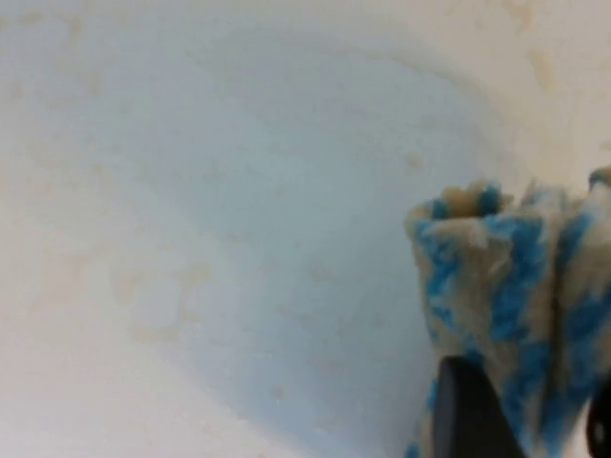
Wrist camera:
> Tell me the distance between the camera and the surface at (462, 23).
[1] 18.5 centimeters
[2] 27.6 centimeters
[1]
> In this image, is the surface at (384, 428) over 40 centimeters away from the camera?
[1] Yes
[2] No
[2]
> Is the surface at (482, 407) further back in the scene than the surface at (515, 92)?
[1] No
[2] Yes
[1]
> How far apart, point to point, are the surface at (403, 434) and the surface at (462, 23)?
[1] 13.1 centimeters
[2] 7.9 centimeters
[1]
